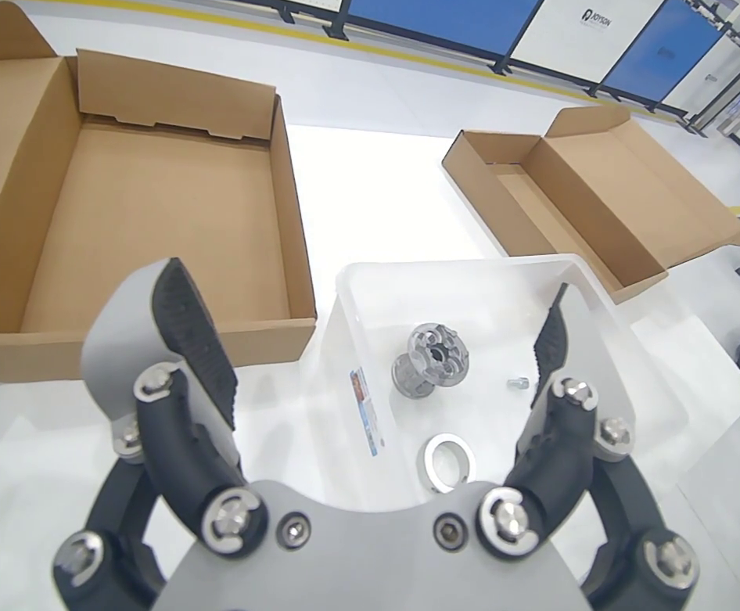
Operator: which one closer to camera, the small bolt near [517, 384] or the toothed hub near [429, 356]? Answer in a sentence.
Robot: The toothed hub is closest.
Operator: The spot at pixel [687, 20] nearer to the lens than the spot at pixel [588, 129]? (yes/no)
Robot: No.
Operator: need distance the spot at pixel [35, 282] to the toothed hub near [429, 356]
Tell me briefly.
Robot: Roughly 342 mm in a straight line.
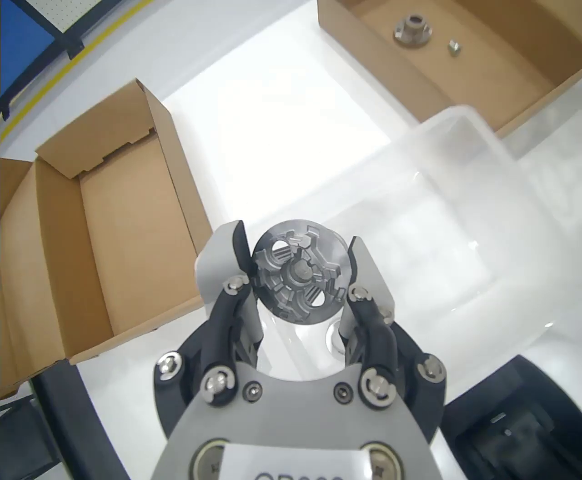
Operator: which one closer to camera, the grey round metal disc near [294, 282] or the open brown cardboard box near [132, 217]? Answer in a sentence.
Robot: The grey round metal disc is closest.
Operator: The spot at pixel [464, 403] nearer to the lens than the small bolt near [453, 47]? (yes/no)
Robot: No.
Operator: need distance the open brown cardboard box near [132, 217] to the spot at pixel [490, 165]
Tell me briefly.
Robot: Roughly 469 mm in a straight line.
